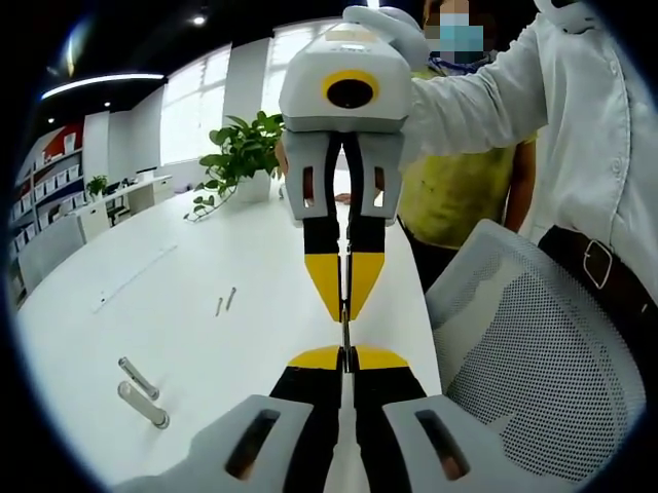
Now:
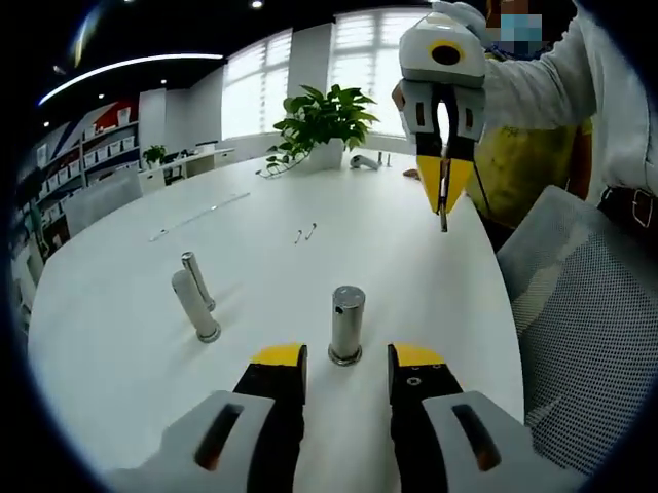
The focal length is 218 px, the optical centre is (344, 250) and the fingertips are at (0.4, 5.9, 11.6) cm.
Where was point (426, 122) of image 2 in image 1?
[316, 199]
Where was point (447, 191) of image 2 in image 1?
[350, 292]
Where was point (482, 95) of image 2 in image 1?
[400, 142]
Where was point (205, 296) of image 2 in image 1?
[147, 386]
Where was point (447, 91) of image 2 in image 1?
[350, 143]
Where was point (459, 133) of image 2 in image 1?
[363, 210]
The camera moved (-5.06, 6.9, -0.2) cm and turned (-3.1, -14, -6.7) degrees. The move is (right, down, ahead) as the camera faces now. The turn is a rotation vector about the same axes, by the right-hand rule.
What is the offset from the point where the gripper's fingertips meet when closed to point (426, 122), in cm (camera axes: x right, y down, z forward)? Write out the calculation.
Same point in image 1: (316, 199)
Lens distortion: too large to triangulate
Depth by eye ≈ 15.8 cm
Right of the camera ≈ 7.2 cm
Down from the camera ≈ -11.2 cm
Offset = (right, down, depth) − fingertips = (7.2, -11.2, 15.8) − (0.4, 5.9, 11.6) = (6.8, -17.1, 4.2) cm
Between the fingers? no
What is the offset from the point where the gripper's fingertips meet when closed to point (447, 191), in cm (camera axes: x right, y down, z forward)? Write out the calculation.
Same point in image 1: (350, 292)
Lens distortion: too large to triangulate
Depth by eye ≈ 16.0 cm
Right of the camera ≈ 8.5 cm
Down from the camera ≈ -4.8 cm
Offset = (right, down, depth) − fingertips = (8.5, -4.8, 16.0) − (0.4, 5.9, 11.6) = (8.1, -10.7, 4.4) cm
Between the fingers? no
